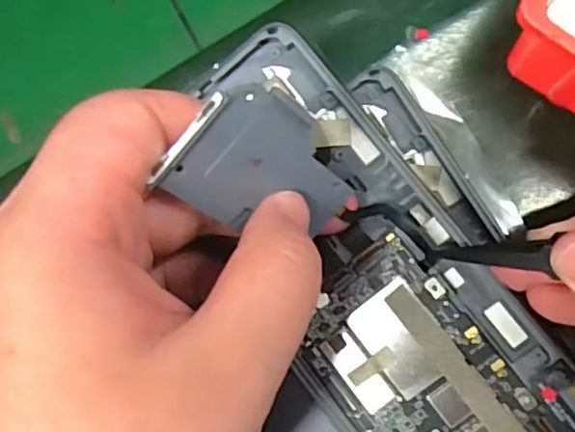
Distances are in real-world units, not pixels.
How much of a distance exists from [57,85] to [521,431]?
0.733 feet

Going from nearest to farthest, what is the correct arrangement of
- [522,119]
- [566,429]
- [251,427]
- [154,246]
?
[251,427] < [154,246] < [566,429] < [522,119]

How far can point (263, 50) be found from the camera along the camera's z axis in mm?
187

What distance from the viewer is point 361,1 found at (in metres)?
0.226

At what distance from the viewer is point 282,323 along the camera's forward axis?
4.94 inches

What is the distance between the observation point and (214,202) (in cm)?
14.5

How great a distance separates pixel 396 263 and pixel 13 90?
18.7cm

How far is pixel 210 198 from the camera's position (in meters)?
0.143

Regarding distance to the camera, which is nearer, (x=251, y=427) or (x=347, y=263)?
(x=251, y=427)

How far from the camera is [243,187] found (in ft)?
0.479

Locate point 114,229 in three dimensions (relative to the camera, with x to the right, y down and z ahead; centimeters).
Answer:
(-3.4, 0.3, 12.0)

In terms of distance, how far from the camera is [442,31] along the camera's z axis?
221 millimetres

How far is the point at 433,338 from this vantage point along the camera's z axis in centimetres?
17.4

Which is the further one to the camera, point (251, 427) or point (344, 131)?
point (344, 131)

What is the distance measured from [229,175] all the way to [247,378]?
4.7 centimetres

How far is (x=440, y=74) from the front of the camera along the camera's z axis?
222 mm

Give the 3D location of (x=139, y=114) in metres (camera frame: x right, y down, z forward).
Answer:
(-0.031, -0.022, 0.130)

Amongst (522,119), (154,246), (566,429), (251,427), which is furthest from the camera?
(522,119)

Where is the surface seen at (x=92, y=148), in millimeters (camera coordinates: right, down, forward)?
(-39, -13, 122)

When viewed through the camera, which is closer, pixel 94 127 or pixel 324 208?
pixel 94 127

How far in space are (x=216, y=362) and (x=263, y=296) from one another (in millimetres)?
16

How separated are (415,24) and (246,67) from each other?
0.242 feet

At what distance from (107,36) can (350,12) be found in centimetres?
10.4
